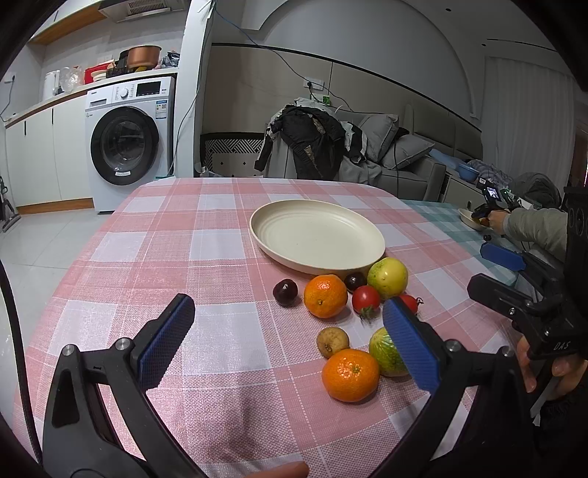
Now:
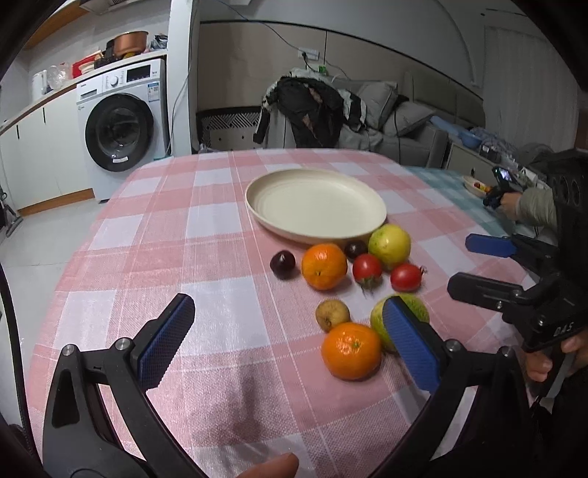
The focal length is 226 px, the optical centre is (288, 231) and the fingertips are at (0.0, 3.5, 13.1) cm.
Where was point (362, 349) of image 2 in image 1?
[362, 373]
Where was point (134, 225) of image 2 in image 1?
[137, 242]
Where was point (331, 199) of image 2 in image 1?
[333, 231]
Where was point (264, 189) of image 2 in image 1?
[267, 218]
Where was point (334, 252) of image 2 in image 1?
[336, 282]
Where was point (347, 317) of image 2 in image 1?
[347, 344]
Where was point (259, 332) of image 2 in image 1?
[261, 356]
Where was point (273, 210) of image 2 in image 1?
[277, 239]
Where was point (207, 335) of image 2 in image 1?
[209, 356]
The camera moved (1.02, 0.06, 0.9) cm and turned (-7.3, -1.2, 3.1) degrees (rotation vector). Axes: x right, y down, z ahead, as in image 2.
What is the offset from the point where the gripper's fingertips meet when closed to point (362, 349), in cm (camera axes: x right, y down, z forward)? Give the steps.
Same point in image 1: (362, 373)
Lens distortion: too large to triangulate
Estimated depth ≈ 13.4 cm
Right of the camera ≈ 5.1 cm
Down from the camera ≈ 8.1 cm
From the fingertips = (right, down, depth) − fingertips = (5.1, 8.1, 13.4) − (0.0, 3.5, 13.1) = (5.1, 4.6, 0.3) cm
Between the fingers? no
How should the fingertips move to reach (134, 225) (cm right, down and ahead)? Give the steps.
Same point in image 1: (137, 242)
Lens distortion: too large to triangulate
Estimated depth ≈ 27.2 cm
Right of the camera ≈ -22.3 cm
Down from the camera ≈ -0.9 cm
From the fingertips = (right, down, depth) − fingertips = (-22.3, -0.9, 27.2) − (0.0, 3.5, 13.1) = (-22.3, -4.4, 14.1) cm
Between the fingers? no
